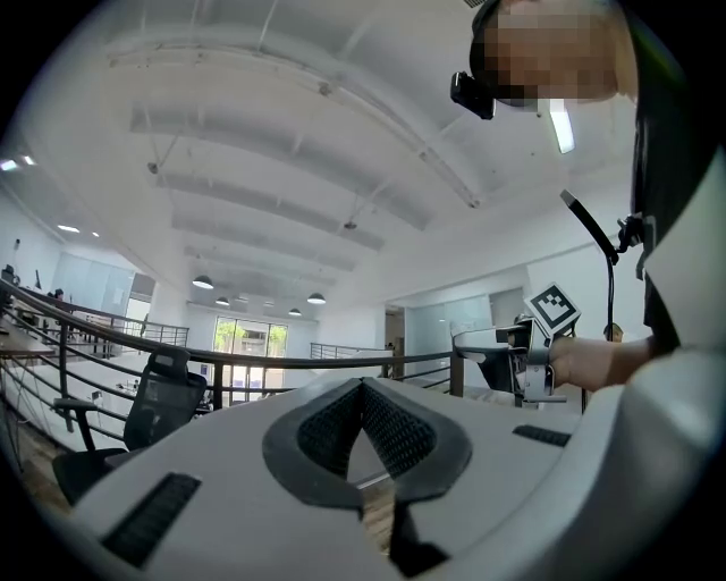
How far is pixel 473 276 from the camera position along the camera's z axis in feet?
8.76

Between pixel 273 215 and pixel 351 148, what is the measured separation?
7.125ft

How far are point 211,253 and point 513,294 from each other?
8.87 metres

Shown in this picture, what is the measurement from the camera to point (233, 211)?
3.27 metres

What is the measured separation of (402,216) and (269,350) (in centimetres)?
697.1

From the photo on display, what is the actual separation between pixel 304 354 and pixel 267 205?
6032 mm

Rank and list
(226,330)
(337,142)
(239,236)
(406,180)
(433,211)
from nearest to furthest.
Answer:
1. (337,142)
2. (406,180)
3. (433,211)
4. (239,236)
5. (226,330)

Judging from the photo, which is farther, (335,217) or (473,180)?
(335,217)

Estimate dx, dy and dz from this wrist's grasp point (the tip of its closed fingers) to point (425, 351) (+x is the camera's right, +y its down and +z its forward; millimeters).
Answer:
(2046, 1897, 5208)

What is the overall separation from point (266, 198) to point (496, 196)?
449.1cm

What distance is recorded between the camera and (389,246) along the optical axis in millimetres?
4520

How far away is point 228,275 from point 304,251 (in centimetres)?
342.5

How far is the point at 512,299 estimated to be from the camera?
3.58 meters

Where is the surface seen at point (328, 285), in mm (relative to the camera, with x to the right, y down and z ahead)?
(-1425, -279, 6811)

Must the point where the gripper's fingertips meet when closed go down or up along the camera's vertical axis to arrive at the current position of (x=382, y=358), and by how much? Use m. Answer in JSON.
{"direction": "down", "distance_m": 0.589}

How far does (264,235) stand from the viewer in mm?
4258

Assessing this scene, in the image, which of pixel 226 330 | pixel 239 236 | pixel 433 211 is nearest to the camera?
pixel 433 211

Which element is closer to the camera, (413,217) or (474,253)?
(474,253)

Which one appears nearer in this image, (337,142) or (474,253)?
(337,142)

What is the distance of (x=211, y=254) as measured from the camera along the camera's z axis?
440.4 cm

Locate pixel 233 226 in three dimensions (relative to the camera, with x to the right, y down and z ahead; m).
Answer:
(-3.456, -1.749, 3.733)

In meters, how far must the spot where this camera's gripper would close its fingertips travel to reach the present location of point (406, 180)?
3.25

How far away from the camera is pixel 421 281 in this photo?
3.57 meters

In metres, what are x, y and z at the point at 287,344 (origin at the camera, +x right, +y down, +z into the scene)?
(-3.233, 2.217, 6.766)

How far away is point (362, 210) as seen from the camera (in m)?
3.43

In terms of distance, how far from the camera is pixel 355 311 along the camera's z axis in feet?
19.04

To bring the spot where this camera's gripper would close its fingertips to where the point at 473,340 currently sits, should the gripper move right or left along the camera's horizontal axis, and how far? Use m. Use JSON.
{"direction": "right", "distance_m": 0.138}
